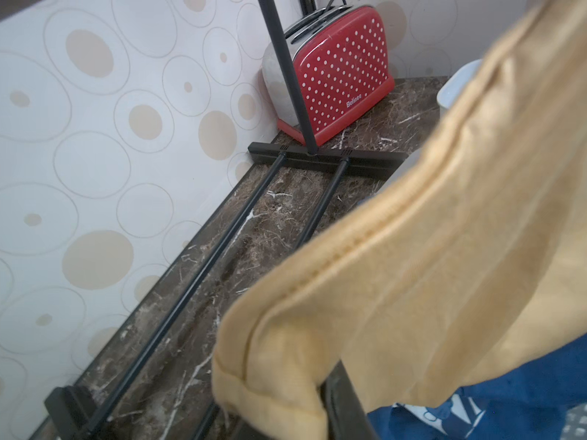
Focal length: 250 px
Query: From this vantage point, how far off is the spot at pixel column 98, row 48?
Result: 15.6 in from the camera.
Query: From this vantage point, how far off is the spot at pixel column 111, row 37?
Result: 16.0 in from the camera.
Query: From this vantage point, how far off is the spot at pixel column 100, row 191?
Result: 17.4 in from the camera.
